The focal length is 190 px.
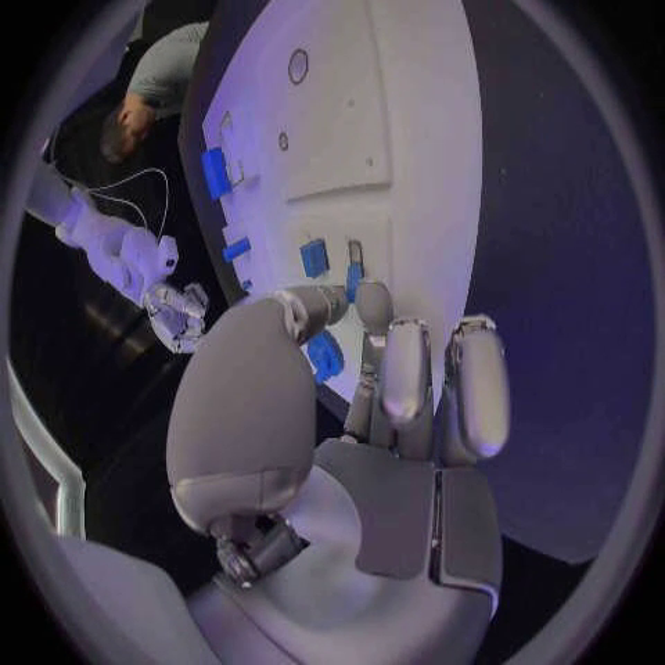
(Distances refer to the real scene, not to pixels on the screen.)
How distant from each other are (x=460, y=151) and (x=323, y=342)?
188 millimetres

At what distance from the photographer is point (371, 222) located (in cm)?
11.4

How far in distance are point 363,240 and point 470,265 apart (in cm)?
7.0

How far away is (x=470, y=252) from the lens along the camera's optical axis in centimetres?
8.7

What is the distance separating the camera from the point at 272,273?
250 millimetres

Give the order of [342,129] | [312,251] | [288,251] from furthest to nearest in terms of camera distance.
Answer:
[288,251], [312,251], [342,129]

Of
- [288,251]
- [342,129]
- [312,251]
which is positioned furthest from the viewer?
[288,251]

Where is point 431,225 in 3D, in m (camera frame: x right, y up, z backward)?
(0.056, 0.051, -0.095)

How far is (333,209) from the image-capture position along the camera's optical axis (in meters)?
0.134

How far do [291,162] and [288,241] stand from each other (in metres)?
0.072

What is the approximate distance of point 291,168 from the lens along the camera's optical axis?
13.2 centimetres

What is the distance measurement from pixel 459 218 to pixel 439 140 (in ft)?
0.116

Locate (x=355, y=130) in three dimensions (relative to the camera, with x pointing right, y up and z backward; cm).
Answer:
(1.2, 9.6, -8.7)

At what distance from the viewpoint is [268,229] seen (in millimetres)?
209

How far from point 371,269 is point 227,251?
0.653 feet

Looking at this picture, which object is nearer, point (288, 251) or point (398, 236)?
point (398, 236)

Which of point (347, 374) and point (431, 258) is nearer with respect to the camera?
point (431, 258)

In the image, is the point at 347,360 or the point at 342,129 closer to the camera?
the point at 342,129

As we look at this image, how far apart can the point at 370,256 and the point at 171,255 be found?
363 millimetres

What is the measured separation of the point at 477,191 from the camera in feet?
0.230

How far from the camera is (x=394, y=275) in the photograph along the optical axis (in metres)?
0.128

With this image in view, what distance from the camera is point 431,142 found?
0.072 metres

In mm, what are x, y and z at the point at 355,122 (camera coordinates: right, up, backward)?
(12, 99, -84)
